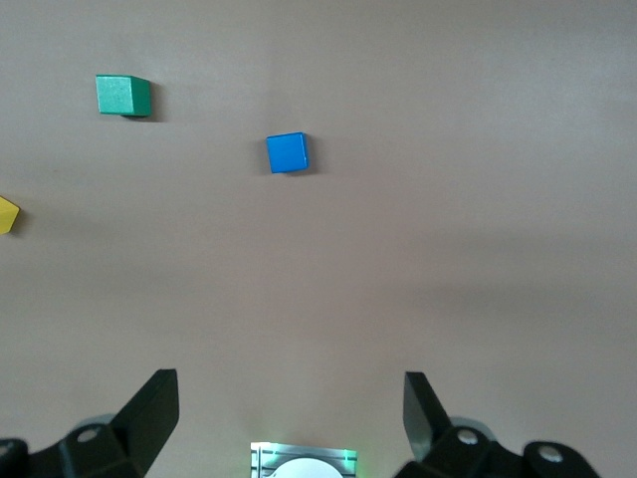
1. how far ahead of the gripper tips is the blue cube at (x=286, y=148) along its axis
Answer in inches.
Approximately 14.9 in.
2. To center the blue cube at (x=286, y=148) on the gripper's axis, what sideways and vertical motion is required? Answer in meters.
Left 0.033 m, up 0.141 m.
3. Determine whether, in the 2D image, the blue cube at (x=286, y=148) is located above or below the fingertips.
Above.
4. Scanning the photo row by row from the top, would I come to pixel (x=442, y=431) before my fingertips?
No.
